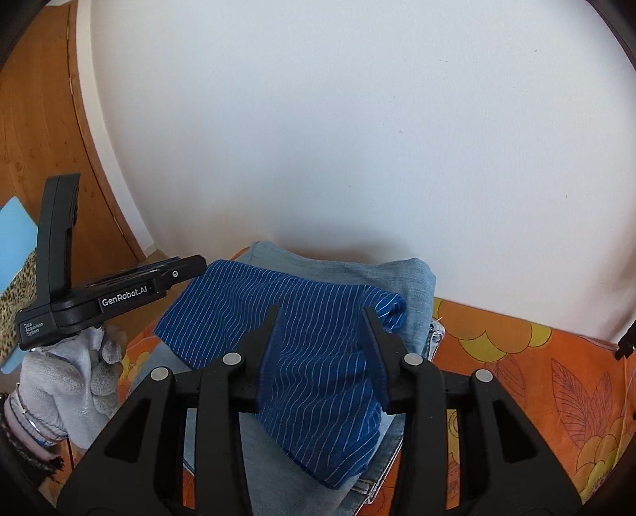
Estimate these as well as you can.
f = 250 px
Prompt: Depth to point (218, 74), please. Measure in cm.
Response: 22.1 cm.

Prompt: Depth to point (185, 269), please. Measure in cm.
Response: 17.5 cm.

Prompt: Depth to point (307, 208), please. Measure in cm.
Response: 27.0 cm.

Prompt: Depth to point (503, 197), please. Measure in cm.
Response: 14.0 cm.

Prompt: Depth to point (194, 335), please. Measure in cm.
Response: 18.0 cm.

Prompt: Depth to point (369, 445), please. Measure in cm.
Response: 8.9 cm.

